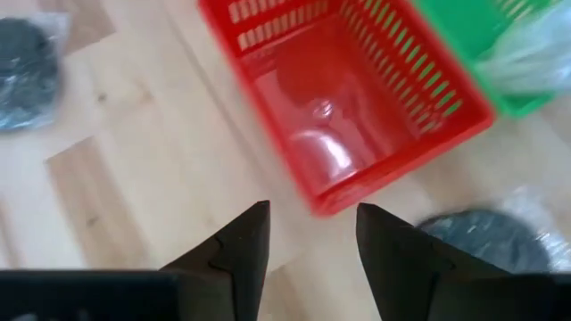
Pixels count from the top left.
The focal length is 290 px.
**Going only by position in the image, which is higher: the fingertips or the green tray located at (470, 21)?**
the green tray located at (470, 21)

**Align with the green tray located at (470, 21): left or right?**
right

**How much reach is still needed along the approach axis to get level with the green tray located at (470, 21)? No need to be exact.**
0.16 metres

